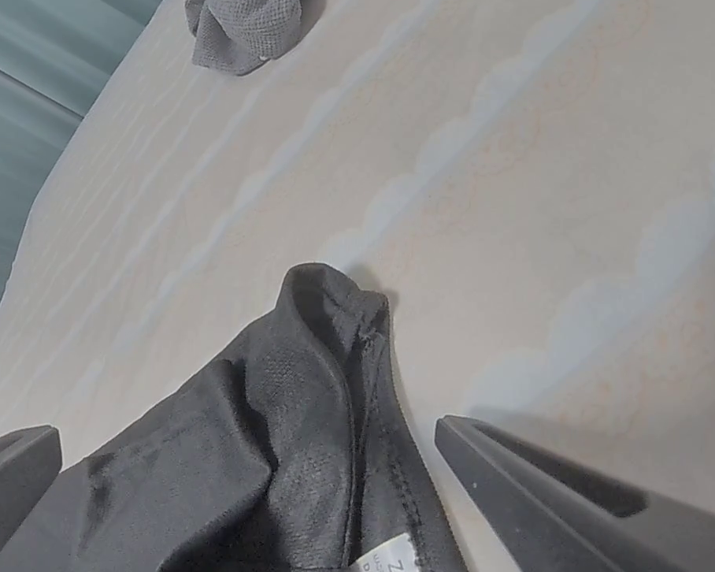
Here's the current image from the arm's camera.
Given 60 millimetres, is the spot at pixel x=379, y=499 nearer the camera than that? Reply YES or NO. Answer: NO
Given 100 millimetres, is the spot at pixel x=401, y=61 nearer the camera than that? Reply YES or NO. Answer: NO
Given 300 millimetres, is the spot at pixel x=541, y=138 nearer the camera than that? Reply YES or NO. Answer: YES
